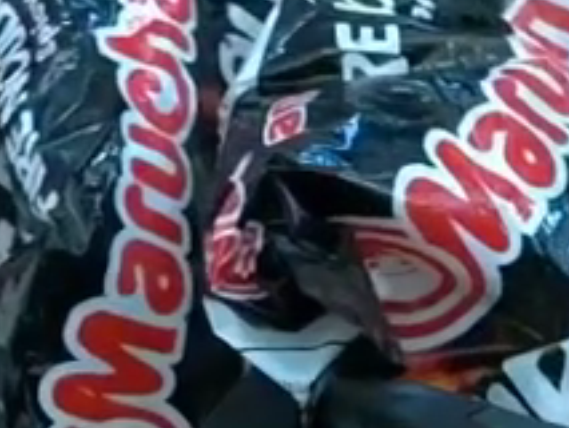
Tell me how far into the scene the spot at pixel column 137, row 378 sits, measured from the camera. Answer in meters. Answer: 0.121 meters
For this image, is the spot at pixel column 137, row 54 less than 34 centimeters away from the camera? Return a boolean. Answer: true
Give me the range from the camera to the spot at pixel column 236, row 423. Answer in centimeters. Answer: 8.2 centimeters
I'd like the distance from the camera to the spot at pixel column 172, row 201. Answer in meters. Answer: 0.129 meters
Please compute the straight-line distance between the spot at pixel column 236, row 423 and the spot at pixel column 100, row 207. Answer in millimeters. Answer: 53 millimeters
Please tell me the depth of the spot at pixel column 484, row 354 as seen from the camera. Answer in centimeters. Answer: 11.3 centimeters
